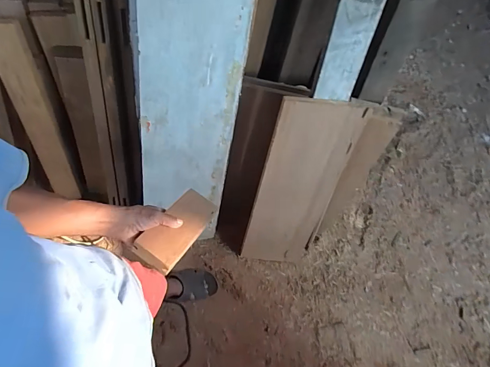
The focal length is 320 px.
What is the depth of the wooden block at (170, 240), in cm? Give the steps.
Edge pixels: (203, 196), (144, 264)
Real size ≈ 19.1 cm
Size in pixels = √((203 - 144)² + (264 - 196)²) = 90 px
Depth = focal length × real size / size in pixels = 320 × 19.1 / 90 = 67.9 cm
